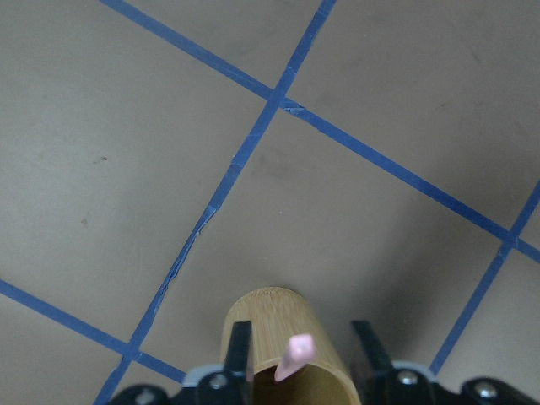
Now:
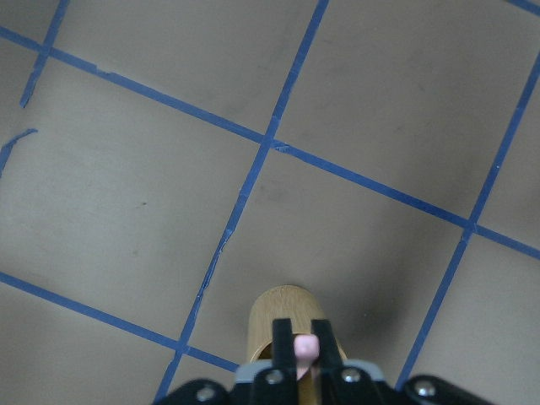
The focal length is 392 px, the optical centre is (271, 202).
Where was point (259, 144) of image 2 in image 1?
[265, 101]
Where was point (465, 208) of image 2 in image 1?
[507, 217]
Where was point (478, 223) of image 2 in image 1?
[520, 237]
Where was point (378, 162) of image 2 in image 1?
[412, 145]
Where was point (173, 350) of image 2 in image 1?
[119, 355]
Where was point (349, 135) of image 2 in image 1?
[381, 106]
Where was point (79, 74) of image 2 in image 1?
out of view
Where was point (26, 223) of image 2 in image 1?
out of view
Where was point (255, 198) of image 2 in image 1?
[251, 170]
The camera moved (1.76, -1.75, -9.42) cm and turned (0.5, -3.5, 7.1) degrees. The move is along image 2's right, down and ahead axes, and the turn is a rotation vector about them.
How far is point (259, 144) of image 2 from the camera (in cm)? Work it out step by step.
Match in image 1: (265, 101)
Lens distortion: small
Corrected for the turn = (265, 101) rotated by (-0.5, 3.5, -7.1) degrees = (277, 105)
Shift in y = 105 − 144 = -39 px
Pixels from centre = 105 − 202 = -97 px
Depth = (focal length × move down − pixels from centre × move ahead) ÷ shift = (392 × (-1.75) − (-97) × (-9.42)) ÷ (-39) = (-686 − 913.74) ÷ (-39) = -1599.74 ÷ (-39) = 41.0 cm
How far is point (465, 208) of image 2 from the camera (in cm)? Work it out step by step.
Match in image 1: (507, 217)
Lens distortion: small
Corrected for the turn = (507, 217) rotated by (-0.5, 3.5, -7.1) degrees = (541, 189)
Shift in x = 541 − 465 = 76 px
Pixels from centre = 541 − 271 = 270 px
Depth = (focal length × move right − pixels from centre × move ahead) ÷ shift = (392 × 1.76 − 270 × (-9.42)) ÷ 76 = (689.92 − (-2543.4)) ÷ 76 = 3233.32 ÷ 76 = 42.5 cm
